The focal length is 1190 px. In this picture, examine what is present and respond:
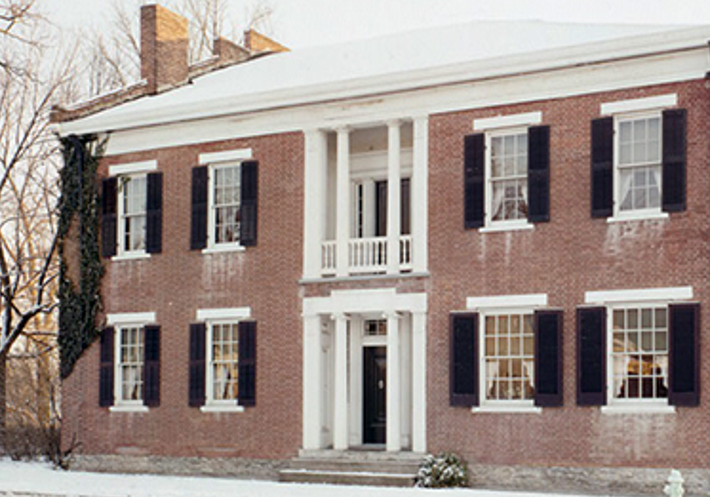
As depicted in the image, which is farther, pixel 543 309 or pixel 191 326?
pixel 191 326

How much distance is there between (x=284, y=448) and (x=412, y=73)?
8.50 m

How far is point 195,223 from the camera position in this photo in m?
27.8

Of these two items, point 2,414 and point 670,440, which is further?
point 2,414

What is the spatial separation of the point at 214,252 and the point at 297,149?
3189 millimetres

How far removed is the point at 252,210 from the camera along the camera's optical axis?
26953 mm

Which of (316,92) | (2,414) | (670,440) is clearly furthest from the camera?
(2,414)

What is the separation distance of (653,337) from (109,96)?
16502 millimetres

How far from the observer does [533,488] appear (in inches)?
895

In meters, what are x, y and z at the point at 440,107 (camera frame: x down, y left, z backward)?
(-2.91, -1.76, -24.41)

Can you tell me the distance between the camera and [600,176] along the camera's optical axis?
72.8ft

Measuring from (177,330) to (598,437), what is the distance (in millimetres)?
10616

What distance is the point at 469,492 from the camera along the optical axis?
22.1 metres

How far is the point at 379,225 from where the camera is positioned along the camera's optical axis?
1063 inches

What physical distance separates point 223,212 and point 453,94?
21.5ft

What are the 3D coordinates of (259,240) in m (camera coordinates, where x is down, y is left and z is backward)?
(-0.17, 2.12, -26.82)

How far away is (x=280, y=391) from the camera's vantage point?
1029 inches

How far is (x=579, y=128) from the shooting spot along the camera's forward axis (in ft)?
74.2

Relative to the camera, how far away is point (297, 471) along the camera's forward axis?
978 inches

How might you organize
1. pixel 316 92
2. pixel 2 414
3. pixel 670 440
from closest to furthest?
pixel 670 440
pixel 316 92
pixel 2 414

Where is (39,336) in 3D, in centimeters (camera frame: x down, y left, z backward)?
(313, 1134, -4390)

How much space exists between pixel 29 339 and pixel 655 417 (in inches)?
1207

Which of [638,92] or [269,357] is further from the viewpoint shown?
[269,357]
